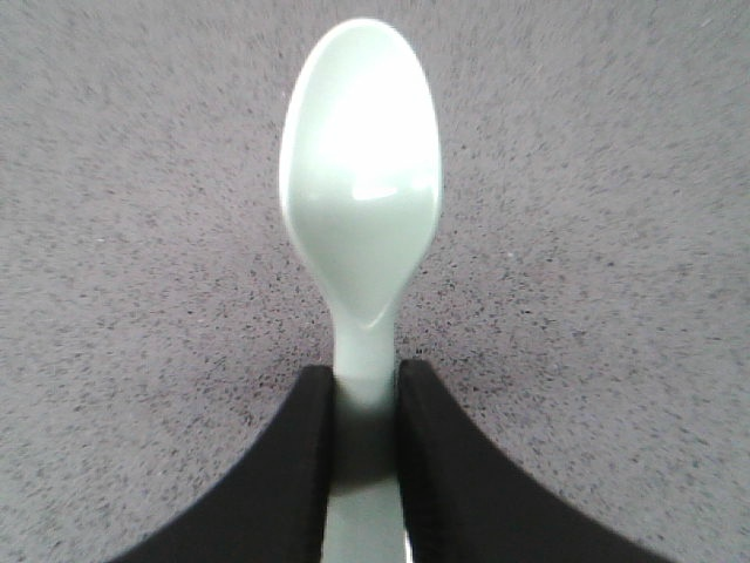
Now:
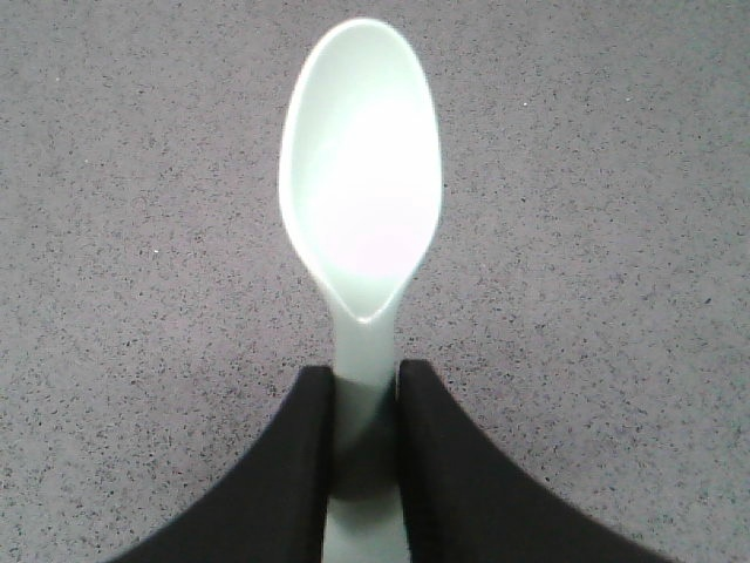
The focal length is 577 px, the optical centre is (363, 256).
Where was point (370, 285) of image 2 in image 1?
moved
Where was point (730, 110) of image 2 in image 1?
out of view
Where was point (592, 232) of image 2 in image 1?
[648, 208]
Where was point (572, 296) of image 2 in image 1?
[620, 293]
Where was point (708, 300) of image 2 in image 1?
out of view
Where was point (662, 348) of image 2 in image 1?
[730, 361]
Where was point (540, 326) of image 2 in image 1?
[579, 333]
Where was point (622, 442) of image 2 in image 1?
[676, 480]
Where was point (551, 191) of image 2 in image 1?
[597, 154]
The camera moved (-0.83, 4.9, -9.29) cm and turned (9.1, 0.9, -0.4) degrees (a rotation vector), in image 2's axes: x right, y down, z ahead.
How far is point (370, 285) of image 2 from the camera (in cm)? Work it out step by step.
Match in image 1: it moved, so can't triangulate
Depth ~ 12.0 cm
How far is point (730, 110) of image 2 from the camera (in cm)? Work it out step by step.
Match in image 1: out of view, so can't triangulate
Depth ~ 51.7 cm
